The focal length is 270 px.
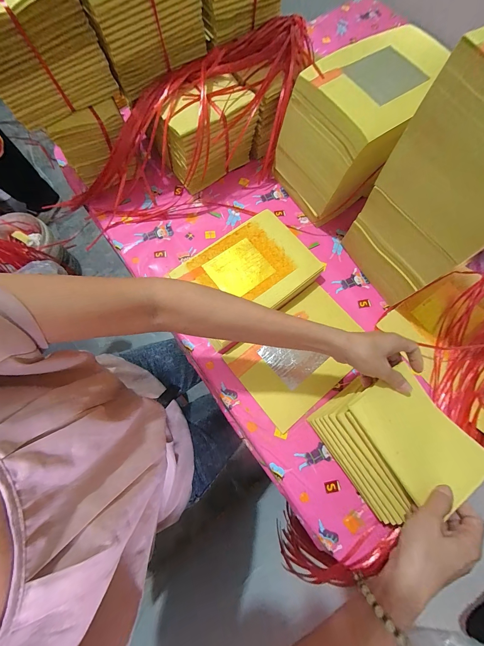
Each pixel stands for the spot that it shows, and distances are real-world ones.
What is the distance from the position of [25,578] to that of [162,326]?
0.212 meters

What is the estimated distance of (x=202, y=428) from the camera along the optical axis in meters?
0.580

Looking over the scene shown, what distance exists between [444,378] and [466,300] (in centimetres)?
15.4

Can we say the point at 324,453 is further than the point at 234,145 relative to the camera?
No

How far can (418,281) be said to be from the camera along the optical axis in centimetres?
41.2

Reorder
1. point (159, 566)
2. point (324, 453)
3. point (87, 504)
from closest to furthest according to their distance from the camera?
point (87, 504)
point (324, 453)
point (159, 566)

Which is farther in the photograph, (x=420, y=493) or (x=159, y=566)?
(x=159, y=566)

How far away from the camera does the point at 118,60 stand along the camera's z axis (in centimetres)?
41.0

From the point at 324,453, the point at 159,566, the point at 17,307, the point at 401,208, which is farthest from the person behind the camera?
the point at 159,566

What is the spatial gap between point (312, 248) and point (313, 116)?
0.209 meters

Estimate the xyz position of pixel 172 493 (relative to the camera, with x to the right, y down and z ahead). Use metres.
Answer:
(-0.117, 0.285, 0.447)

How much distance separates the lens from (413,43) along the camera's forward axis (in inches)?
16.26

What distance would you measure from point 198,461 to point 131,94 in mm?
687

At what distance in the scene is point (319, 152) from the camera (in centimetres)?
44.5

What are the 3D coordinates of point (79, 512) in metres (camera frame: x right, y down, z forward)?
(-0.131, 0.153, 0.216)

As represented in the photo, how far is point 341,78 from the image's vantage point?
0.389m

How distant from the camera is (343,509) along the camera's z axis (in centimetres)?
40.1

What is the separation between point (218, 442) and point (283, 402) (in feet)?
0.711

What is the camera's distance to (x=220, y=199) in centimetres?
55.6

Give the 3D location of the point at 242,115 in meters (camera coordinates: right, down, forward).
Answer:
(0.000, -0.363, 0.468)

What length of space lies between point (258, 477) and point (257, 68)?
50.00 inches

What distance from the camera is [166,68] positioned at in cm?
44.1

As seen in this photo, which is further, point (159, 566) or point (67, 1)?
point (159, 566)
